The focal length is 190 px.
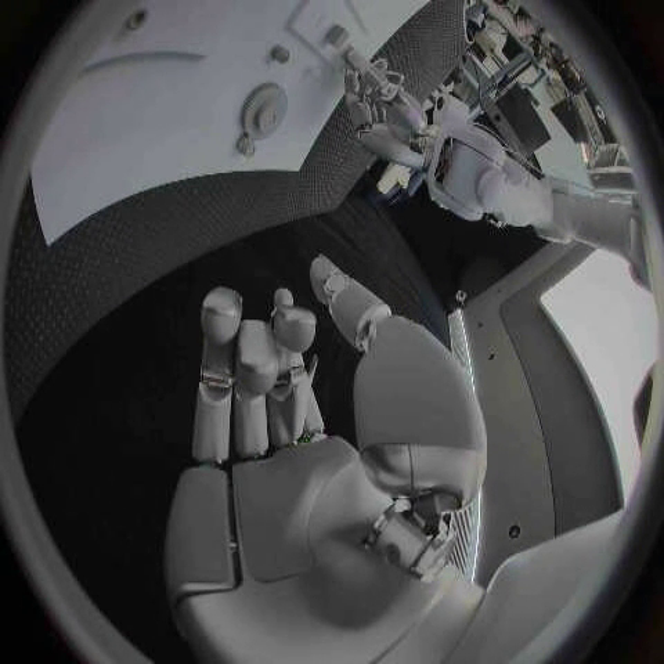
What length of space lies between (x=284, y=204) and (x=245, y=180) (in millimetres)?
154

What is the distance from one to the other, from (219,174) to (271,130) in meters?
0.080

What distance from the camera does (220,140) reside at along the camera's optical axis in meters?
0.143

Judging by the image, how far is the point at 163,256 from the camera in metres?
0.191

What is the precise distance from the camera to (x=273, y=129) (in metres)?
0.166

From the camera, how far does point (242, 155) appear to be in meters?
0.185

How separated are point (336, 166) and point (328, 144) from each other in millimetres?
113

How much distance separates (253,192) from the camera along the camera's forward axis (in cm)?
26.6

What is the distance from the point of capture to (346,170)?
0.471 m

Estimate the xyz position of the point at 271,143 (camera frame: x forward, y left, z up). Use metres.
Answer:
(0.204, 0.078, 0.211)

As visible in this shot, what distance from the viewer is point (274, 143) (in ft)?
0.678

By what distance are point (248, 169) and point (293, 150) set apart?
0.089 meters

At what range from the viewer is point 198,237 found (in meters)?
0.230

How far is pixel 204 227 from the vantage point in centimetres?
22.7

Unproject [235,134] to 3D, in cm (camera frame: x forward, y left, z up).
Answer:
(15.2, 10.4, 17.9)

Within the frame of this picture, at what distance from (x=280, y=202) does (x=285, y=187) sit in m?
0.035

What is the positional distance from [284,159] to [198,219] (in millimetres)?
155

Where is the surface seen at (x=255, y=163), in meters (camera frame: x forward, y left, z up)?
(0.213, 0.102, 0.190)
